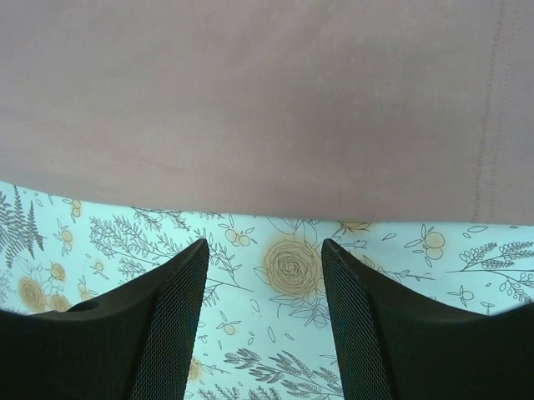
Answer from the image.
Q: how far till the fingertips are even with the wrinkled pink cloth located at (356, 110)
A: About 77mm.
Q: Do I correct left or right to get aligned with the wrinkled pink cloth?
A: Right.
